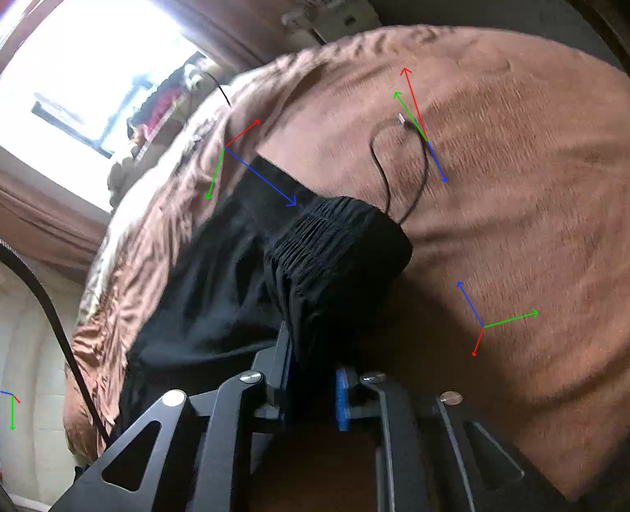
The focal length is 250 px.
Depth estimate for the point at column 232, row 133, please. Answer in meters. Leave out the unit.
0.351
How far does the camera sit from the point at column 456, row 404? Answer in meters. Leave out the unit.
0.060
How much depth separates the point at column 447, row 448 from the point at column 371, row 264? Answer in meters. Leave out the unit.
0.038
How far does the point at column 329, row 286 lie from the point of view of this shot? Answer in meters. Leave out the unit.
0.084
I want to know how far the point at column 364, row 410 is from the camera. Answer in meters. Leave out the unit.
0.066
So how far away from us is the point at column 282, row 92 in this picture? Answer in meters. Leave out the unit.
0.333
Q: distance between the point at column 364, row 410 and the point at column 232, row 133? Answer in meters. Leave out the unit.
0.392
